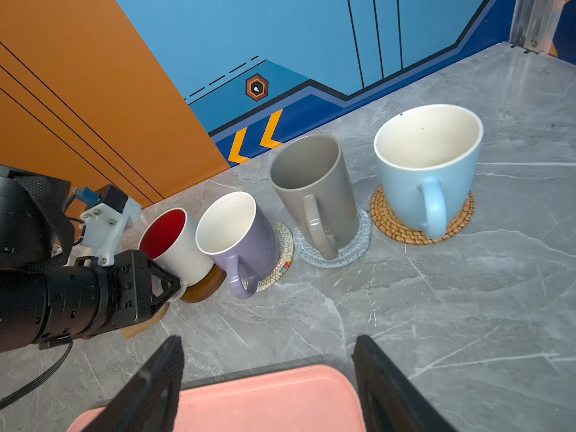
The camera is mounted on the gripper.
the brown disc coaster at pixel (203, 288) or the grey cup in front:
the grey cup
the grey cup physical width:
7.2 centimeters
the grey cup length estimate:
13.3 centimeters
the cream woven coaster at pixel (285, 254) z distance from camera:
33.9 centimeters
